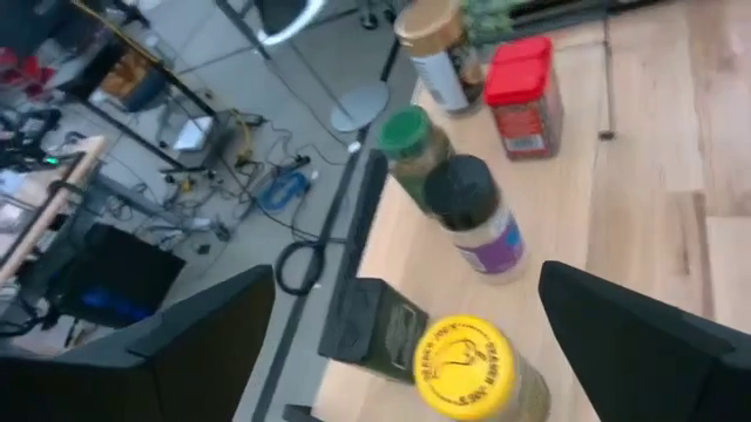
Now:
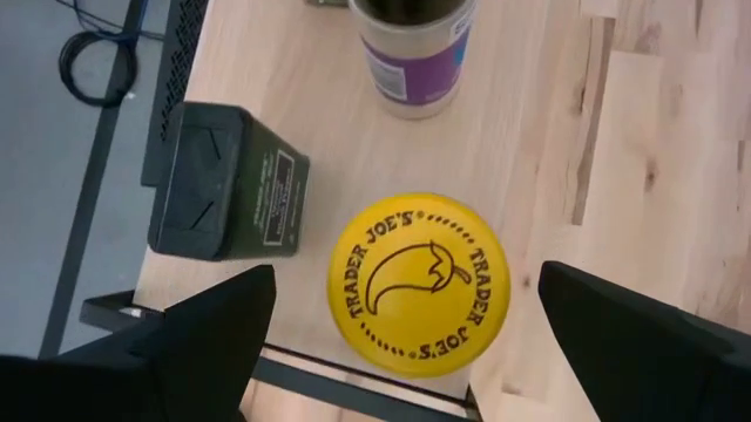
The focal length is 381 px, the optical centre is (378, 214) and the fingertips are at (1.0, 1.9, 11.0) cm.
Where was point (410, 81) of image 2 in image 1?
[482, 259]
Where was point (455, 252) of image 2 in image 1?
[478, 344]
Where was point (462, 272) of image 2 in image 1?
[481, 354]
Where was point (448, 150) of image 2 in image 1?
[527, 304]
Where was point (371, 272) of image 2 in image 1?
[435, 355]
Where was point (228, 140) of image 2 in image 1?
[373, 296]
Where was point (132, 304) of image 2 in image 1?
[310, 414]
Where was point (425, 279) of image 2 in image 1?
[462, 359]
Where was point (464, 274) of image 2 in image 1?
[482, 356]
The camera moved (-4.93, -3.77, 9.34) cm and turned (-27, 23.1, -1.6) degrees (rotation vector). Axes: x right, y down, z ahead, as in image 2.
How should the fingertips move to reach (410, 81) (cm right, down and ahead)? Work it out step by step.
In image 1: (482, 259)
Lens distortion: small
Corrected for the turn = (482, 259) rotated by (27, -23.1, 1.6) degrees = (325, 73)
Shift in x = 325 − 410 = -85 px
Pixels from centre = 325 − 378 = -53 px
Depth = (focal length × move right − pixels from centre × move ahead) / shift = (381 × (-4.93) − (-53) × 9.34) / (-85) = (-1878.33 − (-495.02)) / (-85) = -1383.31 / (-85) = 16.3 cm
Right of the camera = (x − centre x) × depth / focal length = (410 − 378) × 16.3 / 381 = 1.4 cm
Down from the camera = (y − centre y) × depth / focal length = (81 − 214) × 16.3 / 381 = -5.7 cm
Offset = (right, down, depth) − fingertips = (1.4, -5.7, 16.3) − (1.0, 1.9, 11.0) = (0.4, -7.6, 5.3) cm
Between the fingers? no
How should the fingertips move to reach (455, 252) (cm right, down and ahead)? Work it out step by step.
In image 1: (478, 344)
Lens distortion: small
Corrected for the turn = (478, 344) rotated by (27, -23.1, 1.6) degrees = (317, 157)
Shift in x = 317 − 455 = -138 px
Pixels from centre = 317 − 378 = -61 px
Depth = (focal length × move right − pixels from centre × move ahead) / shift = (381 × (-4.93) − (-61) × 9.34) / (-138) = (-1878.33 − (-569.74)) / (-138) = -1308.59 / (-138) = 9.5 cm
Right of the camera = (x − centre x) × depth / focal length = (455 − 378) × 9.5 / 381 = 1.9 cm
Down from the camera = (y − centre y) × depth / focal length = (252 − 214) × 9.5 / 381 = 0.9 cm
Offset = (right, down, depth) − fingertips = (1.9, 0.9, 9.5) − (1.0, 1.9, 11.0) = (0.9, -1.0, -1.5) cm
Between the fingers? maybe
